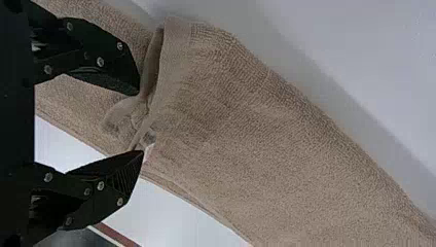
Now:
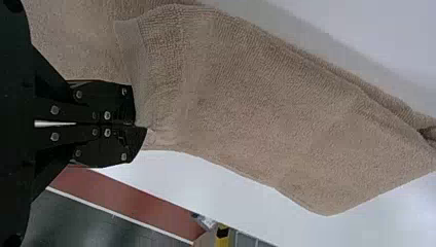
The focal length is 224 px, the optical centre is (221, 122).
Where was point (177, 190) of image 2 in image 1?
[140, 231]
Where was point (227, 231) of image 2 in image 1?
out of view
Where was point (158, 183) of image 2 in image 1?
[122, 220]
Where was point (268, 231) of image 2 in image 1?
out of view
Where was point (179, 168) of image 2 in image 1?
[145, 210]
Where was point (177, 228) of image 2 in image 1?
out of view
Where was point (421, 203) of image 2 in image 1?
out of view
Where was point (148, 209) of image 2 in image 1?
hidden
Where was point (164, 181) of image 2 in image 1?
[128, 219]
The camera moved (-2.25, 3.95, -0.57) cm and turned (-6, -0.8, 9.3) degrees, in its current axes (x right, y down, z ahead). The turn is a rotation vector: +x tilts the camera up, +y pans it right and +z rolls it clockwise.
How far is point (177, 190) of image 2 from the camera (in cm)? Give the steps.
Match in image 1: (140, 231)
Lens distortion: small
With the camera's turn undone = (140, 231) rotated by (6, 0.8, -9.3) degrees = (163, 214)
Disparity in y = 214 - 190 = 24 px
Pixels from centre = 214 - 122 = 92 px
Depth = (focal length * move down - pixels from centre * move ahead) / disparity = (224 * 3.95 - 92 * (-0.57)) / 24 = (884.8 - (-52.44)) / 24 = 937.24 / 24 = 39.1 cm
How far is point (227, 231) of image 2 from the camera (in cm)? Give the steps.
Match in image 1: out of view, so can't triangulate
Estimated depth: about 212.7 cm
